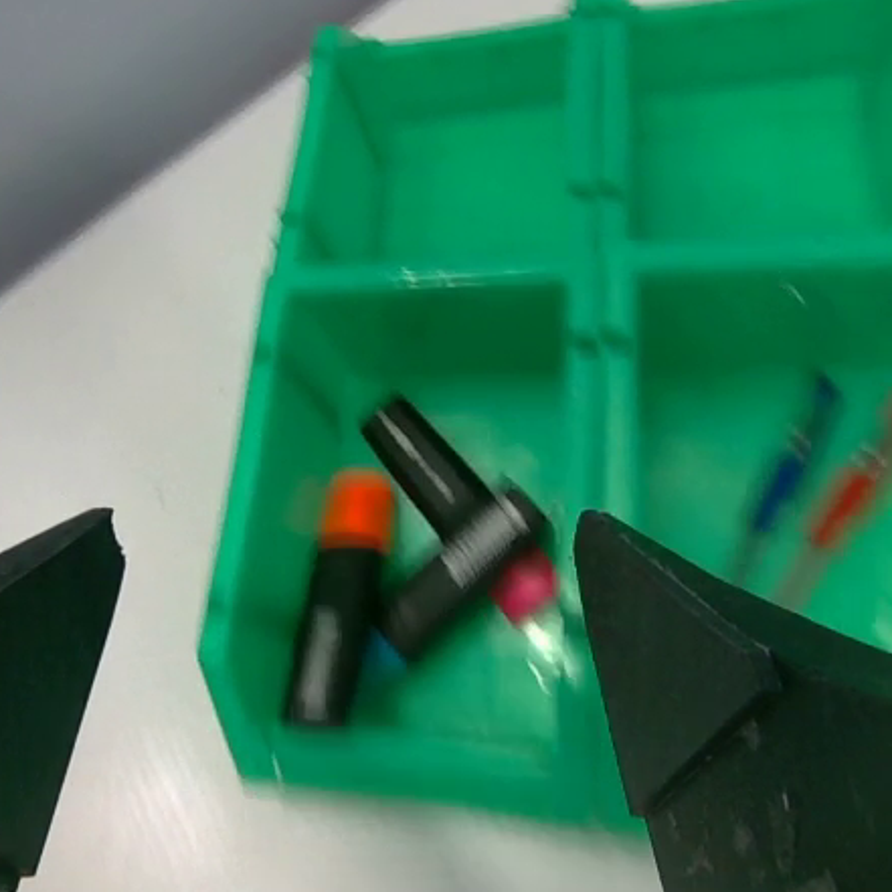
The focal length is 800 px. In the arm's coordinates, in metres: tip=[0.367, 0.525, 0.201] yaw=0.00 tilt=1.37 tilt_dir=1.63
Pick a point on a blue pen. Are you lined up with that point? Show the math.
Blue pen: at (806, 439)
Where the gripper would land, going straight down: (483, 688)
Error right in the image ≈ 0.124 m
Error up in the image ≈ 0.079 m
Image right, in the arm's axes = (cos(yaw), sin(yaw)) = (cos(0.00), sin(0.00)) = (1.000, 0.000)
Image up, in the arm's axes = (-sin(yaw), cos(yaw)) = (0.000, 1.000)
Move = error right × image right + error up × image up = 0.124 × (1.000, 0.000) + 0.079 × (0.000, 1.000) = (0.124, 0.079) m
Target = tip + move = (0.367, 0.525) + (0.124, 0.079) = (0.491, 0.604) m
Distance to move = √(0.124² + 0.079²) = 0.147 m
Lined up (within 0.02 m)? 0.147 ≥ 0.02, so no
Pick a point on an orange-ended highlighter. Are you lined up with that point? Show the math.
Orange-ended highlighter: at (342, 601)
Where the gripper would land, going straight down: (483, 688)
Error right in the image ≈ -0.045 m
Error up in the image ≈ 0.028 m
Image right, in the arm's axes = (cos(yaw), sin(yaw)) = (cos(0.00), sin(0.00)) = (1.000, 0.000)
Image up, in the arm's axes = (-sin(yaw), cos(yaw)) = (0.000, 1.000)
Move = error right × image right + error up × image up = -0.045 × (1.000, 0.000) + 0.028 × (0.000, 1.000) = (-0.045, 0.028) m
Target = tip + move = (0.367, 0.525) + (-0.045, 0.028) = (0.322, 0.553) m
Distance to move = √((-0.045)² + 0.028²) = 0.053 m
Lined up (within 0.02 m)? 0.053 ≥ 0.02, so no
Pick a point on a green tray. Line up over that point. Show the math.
Green tray: at (589, 231)
Where the gripper would land, going straight down: (483, 688)
Error right in the image ≈ 0.057 m
Error up in the image ≈ 0.133 m
Image right, in the arm's axes = (cos(yaw), sin(yaw)) = (cos(0.00), sin(0.00)) = (1.000, 0.000)
Image up, in the arm's axes = (-sin(yaw), cos(yaw)) = (0.000, 1.000)
Move = error right × image right + error up × image up = 0.057 × (1.000, 0.000) + 0.133 × (0.000, 1.000) = (0.057, 0.133) m
Target = tip + move = (0.367, 0.525) + (0.057, 0.133) = (0.424, 0.658) m
Distance to move = √(0.057² + 0.133²) = 0.145 m
Already lined up (within 0.02 m)? 0.145 ≥ 0.02, so no
